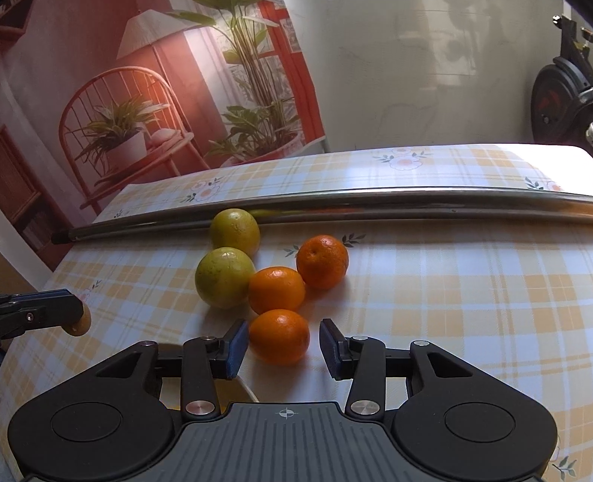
Operator: The checked tablecloth near [464, 298] is how far from the long metal pole near [371, 202] in centimetres?
Robot: 11.1 cm
Operator: Find the distance between the point at [458, 364] and the camera. I need it in centimetres.
Robot: 6.9 cm
Operator: The checked tablecloth near [464, 298] or the long metal pole near [371, 202], which one's closer?
Robot: The checked tablecloth
Operator: In this picture, how far from the camera is the point at [340, 259] in centimetres?
Robot: 19.3 cm
Operator: The point at [435, 140] is how far from the point at [161, 291] in centimetres?
Robot: 135.3 cm
Operator: The point at [205, 285] — depth in centimetres?
Robot: 19.8 cm
Operator: How far off is the point at [161, 291] from whoever took this picture in centimetres?
Robot: 25.9 cm
